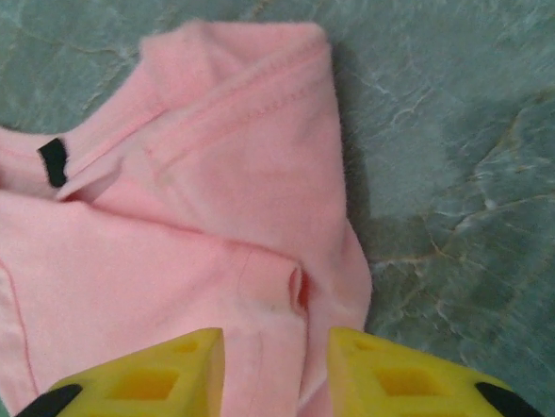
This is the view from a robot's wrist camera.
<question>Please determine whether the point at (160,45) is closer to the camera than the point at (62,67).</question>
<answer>yep</answer>
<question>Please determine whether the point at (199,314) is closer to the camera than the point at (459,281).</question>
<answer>nope</answer>
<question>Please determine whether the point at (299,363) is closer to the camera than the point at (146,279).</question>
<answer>yep</answer>
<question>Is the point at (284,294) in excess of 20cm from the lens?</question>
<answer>nope</answer>
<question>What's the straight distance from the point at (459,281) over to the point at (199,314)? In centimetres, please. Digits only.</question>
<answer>8.3</answer>
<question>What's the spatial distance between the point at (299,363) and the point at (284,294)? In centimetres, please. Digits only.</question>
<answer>2.1</answer>
